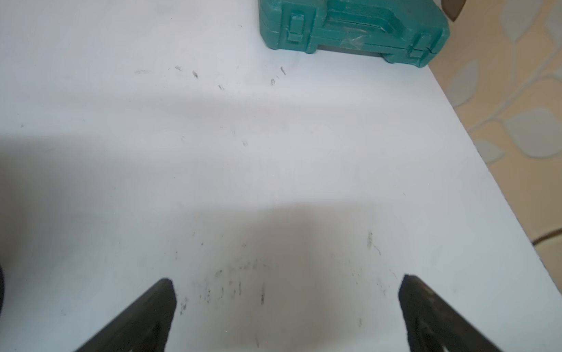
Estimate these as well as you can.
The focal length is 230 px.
<question>camera to pixel column 354, row 280 distance pls
Give it in centimetres.</question>
<answer>18.2</answer>
<question>distance from camera to pixel column 227, row 277 in centimetres?</question>
<answer>16.8</answer>
<question>Is it more than 10 centimeters from the camera to pixel column 372, row 182?</question>
<answer>yes</answer>
<question>Depth-wise, which is further back, pixel column 349, row 98 or pixel column 425, row 302?</question>
<answer>pixel column 349, row 98</answer>
<question>Less than 40 centimeters between the lens and pixel column 369, row 349?</question>
<answer>yes</answer>
